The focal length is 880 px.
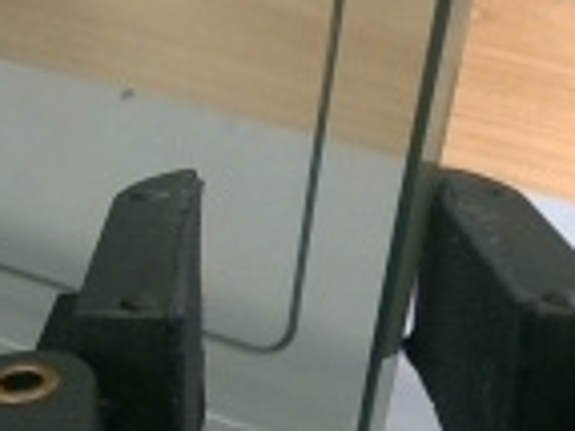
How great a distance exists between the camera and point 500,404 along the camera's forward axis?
8.1cm

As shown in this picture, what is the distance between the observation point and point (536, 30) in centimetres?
25.4

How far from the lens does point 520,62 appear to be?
0.246 m

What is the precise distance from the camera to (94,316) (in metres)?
0.073

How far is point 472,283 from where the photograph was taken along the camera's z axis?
0.088 meters

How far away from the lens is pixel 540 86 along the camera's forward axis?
0.784 feet

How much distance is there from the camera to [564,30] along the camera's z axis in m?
0.253
